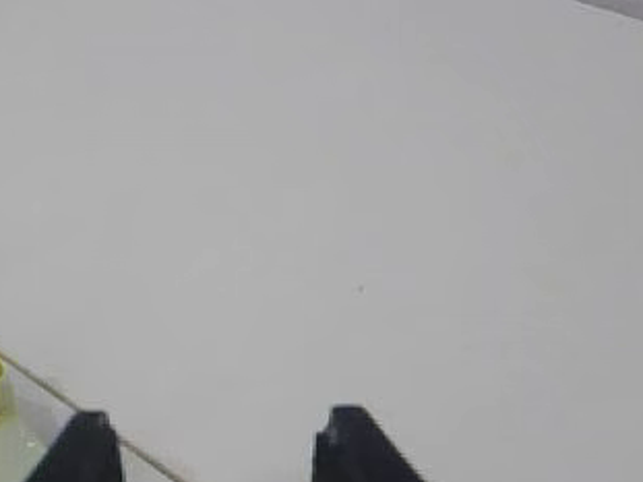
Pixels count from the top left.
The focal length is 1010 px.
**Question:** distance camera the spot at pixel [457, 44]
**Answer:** 81.4 centimeters

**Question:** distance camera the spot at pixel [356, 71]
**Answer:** 77.8 centimeters

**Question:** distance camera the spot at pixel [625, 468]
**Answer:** 49.7 centimeters

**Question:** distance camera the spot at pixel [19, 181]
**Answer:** 65.5 centimeters

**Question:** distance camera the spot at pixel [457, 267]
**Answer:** 60.4 centimeters

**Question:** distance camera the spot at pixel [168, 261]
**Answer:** 59.6 centimeters

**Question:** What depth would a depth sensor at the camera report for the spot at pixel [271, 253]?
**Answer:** 60.7 centimeters

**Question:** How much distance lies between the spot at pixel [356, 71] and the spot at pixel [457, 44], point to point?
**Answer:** 9.2 centimeters

